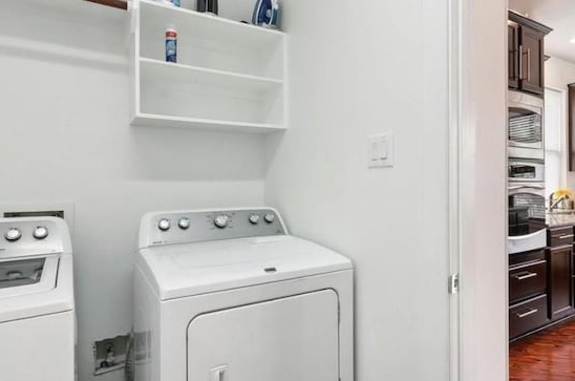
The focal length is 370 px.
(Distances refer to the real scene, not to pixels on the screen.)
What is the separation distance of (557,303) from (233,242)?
269 cm

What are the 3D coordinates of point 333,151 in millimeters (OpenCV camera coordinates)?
(193, -164, 1533)

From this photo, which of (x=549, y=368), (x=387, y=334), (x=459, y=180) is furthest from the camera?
(x=549, y=368)

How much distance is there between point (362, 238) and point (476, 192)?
45cm

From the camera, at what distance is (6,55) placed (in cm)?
148

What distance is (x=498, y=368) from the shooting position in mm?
1143

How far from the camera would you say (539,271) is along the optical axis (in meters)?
2.67

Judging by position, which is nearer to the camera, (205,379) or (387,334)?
(205,379)

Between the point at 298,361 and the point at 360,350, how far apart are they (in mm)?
288

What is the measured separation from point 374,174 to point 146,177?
43.3 inches

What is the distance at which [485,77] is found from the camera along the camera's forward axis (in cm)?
108

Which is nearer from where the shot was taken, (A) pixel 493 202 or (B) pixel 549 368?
(A) pixel 493 202

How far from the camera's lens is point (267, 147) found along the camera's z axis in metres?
2.11

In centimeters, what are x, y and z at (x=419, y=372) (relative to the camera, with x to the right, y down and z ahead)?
(41, 57, 115)

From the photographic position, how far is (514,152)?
8.32 feet

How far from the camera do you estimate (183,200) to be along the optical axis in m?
1.87

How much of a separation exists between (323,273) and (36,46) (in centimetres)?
151

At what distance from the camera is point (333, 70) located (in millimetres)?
1524

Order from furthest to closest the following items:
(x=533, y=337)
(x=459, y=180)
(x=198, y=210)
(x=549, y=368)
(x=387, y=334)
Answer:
(x=533, y=337), (x=549, y=368), (x=198, y=210), (x=387, y=334), (x=459, y=180)

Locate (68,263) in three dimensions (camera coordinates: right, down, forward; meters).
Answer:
(-0.73, 0.24, 1.23)

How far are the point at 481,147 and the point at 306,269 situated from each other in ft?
2.20

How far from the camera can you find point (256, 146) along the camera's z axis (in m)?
2.11

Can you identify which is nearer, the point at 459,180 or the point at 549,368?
the point at 459,180
